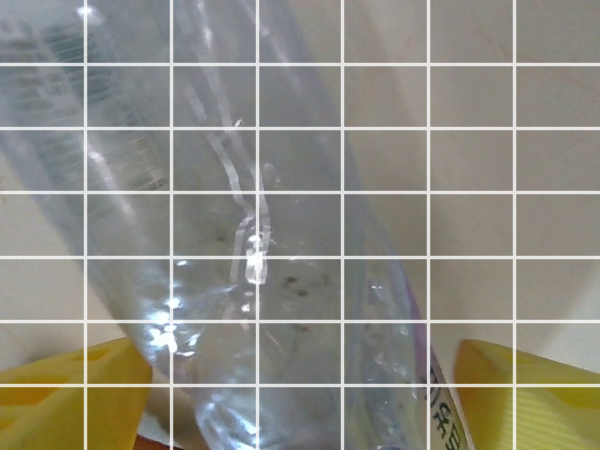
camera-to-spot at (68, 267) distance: 11 cm
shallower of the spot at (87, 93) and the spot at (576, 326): The spot at (87, 93)
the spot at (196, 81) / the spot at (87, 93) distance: 3 cm
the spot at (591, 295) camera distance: 12 cm
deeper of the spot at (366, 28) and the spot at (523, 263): The spot at (523, 263)
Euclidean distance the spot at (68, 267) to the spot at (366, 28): 11 cm
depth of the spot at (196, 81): 9 cm
